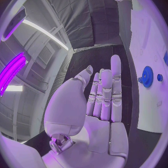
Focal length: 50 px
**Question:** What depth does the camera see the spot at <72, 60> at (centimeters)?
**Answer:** Approx. 133.8 centimeters.

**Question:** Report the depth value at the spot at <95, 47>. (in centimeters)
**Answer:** Approx. 116.9 centimeters.

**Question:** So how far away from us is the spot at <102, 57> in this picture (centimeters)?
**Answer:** Approx. 94.8 centimeters.

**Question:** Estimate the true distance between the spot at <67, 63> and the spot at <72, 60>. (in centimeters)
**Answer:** Approx. 15.8 centimeters.

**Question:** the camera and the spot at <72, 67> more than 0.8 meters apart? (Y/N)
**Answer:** Y.

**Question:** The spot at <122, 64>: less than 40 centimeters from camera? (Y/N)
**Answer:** N.

